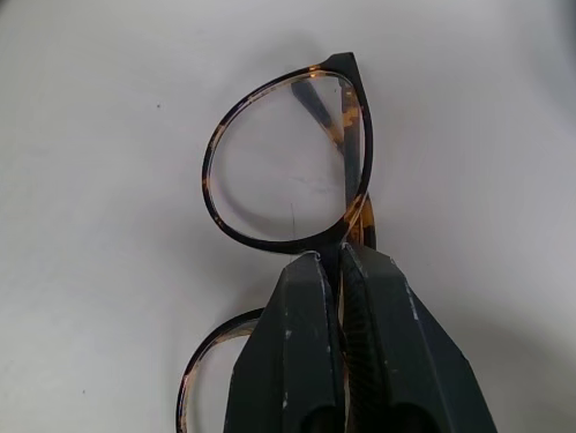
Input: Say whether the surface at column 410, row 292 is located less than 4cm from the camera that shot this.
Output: no
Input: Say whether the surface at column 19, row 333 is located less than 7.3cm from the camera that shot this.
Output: no
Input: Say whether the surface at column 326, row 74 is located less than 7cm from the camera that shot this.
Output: no
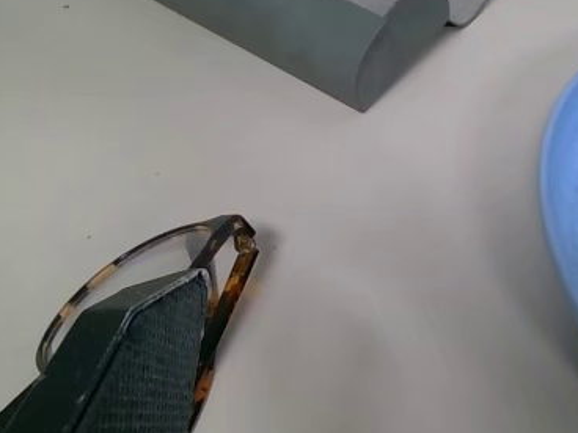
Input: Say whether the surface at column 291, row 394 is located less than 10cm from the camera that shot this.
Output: no
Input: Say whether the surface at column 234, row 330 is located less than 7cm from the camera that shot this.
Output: no
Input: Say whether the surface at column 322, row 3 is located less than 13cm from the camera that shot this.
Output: no
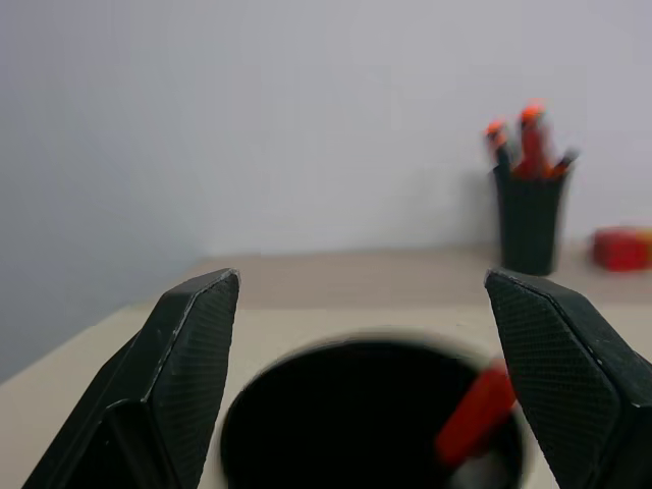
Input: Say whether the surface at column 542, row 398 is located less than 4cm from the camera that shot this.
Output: no
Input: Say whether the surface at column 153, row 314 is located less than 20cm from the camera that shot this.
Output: yes
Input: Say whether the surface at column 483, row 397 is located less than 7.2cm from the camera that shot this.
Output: no
